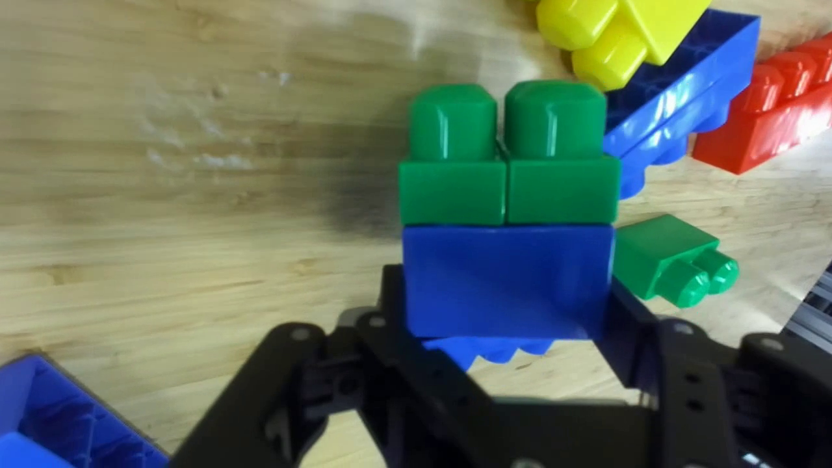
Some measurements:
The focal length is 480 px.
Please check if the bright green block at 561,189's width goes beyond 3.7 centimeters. no
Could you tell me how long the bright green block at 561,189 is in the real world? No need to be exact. about 3 centimeters
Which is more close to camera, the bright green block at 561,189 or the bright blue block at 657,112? the bright green block
